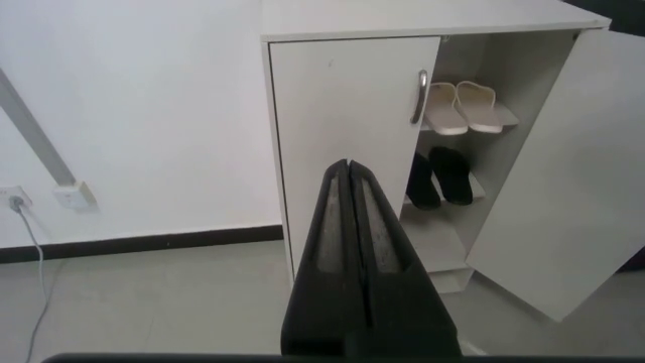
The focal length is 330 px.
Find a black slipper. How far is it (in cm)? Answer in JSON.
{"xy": [450, 167], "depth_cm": 81.9}
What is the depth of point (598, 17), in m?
0.467
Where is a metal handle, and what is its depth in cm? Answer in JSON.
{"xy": [424, 84], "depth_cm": 47.6}
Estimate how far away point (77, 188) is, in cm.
83.4
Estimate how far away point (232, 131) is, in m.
0.802
